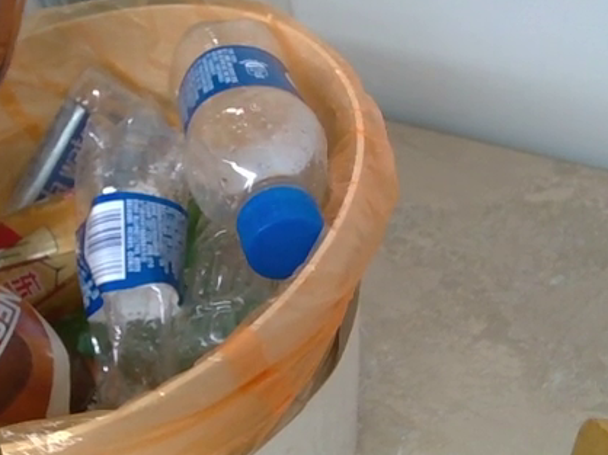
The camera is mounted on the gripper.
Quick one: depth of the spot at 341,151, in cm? 23.4
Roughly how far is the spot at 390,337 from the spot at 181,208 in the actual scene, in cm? 30.6
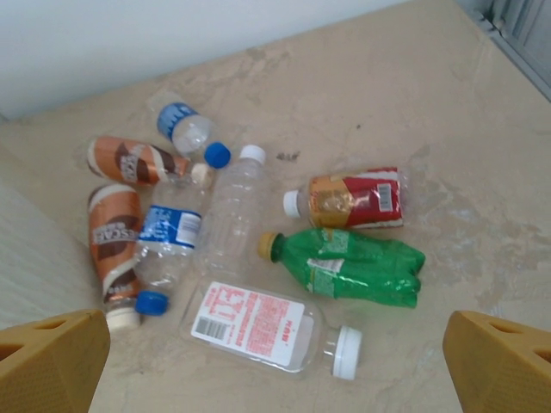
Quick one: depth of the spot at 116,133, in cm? 55.0
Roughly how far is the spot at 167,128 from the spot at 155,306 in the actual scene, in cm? 23.1
